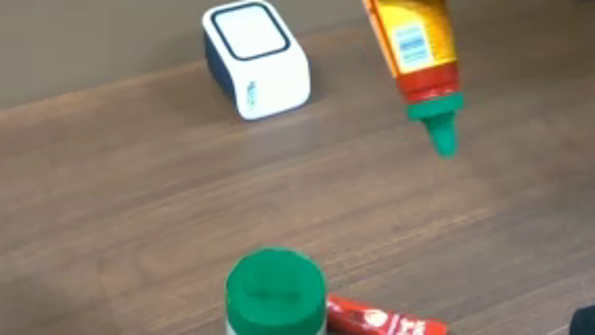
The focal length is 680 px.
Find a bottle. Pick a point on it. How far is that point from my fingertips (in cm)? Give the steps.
Where the fingertips would meet: pixel (256, 326), depth ≈ 9.5 cm
Bottle: pixel (409, 19), depth ≈ 45.5 cm
Forward = object depth - fingertip depth = 45.5 - 9.5 = 36.0 cm
Right of the fingertips ≈ 9.8 cm
Down from the fingertips ≈ -7.8 cm
Distance = sqrt(forward^2 + right^2 + down^2) = sqrt(36.0^2 + 9.8^2 + (-7.8)^2) = 38.1 cm
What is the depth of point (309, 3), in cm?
88.6
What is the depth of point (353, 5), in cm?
91.9
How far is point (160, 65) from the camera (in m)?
0.836
